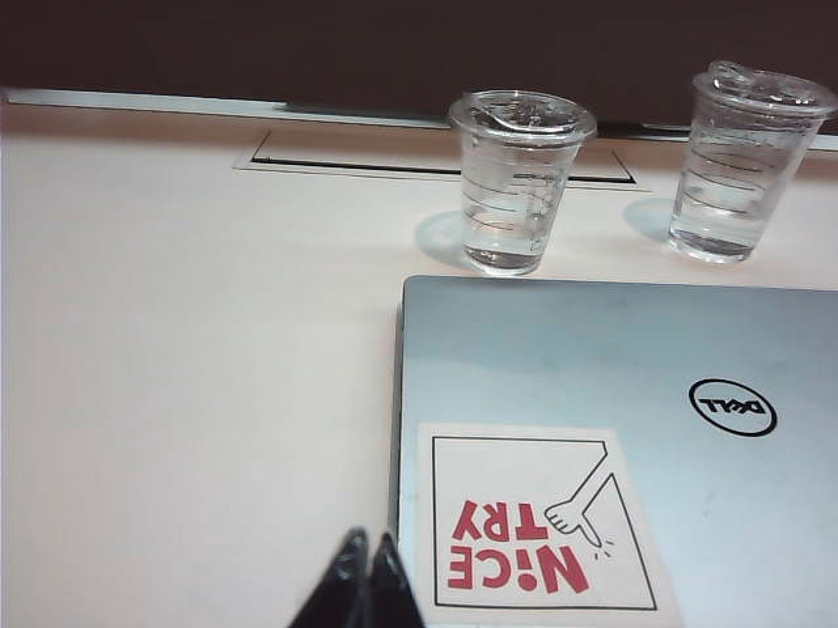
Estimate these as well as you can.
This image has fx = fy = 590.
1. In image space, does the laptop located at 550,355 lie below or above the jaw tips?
Above.
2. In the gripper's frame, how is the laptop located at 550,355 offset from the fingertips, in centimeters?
Right by 7.2 cm; down by 9.3 cm; forward by 20.4 cm.
